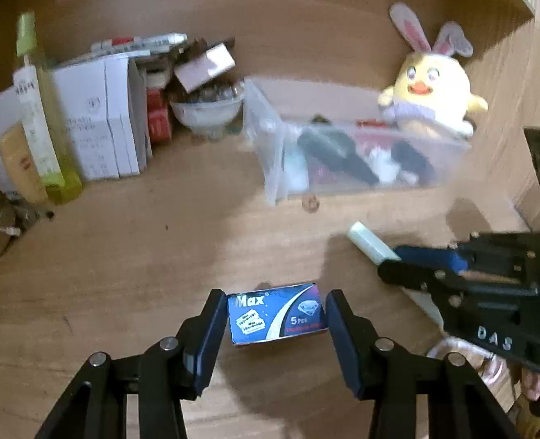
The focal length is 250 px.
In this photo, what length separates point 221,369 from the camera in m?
0.122

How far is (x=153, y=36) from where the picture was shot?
0.871ft

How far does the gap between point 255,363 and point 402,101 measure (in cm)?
41.6

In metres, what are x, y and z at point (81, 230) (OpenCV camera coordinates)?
(-0.178, 0.008, 0.188)

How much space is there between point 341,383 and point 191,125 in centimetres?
31.9

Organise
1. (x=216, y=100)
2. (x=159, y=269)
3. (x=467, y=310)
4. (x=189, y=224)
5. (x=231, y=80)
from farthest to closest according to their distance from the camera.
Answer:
1. (x=231, y=80)
2. (x=216, y=100)
3. (x=189, y=224)
4. (x=159, y=269)
5. (x=467, y=310)

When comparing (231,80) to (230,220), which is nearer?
(230,220)

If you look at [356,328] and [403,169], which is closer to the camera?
[356,328]

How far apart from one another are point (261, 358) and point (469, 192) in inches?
14.46

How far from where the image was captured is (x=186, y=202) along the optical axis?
0.224 metres

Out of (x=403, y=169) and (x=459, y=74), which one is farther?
(x=459, y=74)

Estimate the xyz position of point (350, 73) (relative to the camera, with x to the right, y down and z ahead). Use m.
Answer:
(0.146, -0.272, 0.391)

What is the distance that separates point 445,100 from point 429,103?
0.032m

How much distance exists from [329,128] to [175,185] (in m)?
0.157

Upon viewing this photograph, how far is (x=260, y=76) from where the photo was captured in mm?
363

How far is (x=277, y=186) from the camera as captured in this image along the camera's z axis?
0.215m

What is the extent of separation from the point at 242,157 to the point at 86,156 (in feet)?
0.606

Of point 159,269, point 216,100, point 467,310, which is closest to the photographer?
point 467,310

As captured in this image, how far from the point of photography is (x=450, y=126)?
0.298 metres

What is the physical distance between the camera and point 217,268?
175 millimetres

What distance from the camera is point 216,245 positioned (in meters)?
0.190

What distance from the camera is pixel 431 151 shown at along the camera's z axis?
22.8cm

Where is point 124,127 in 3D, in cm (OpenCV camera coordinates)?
(-14.3, -9.2, 20.7)
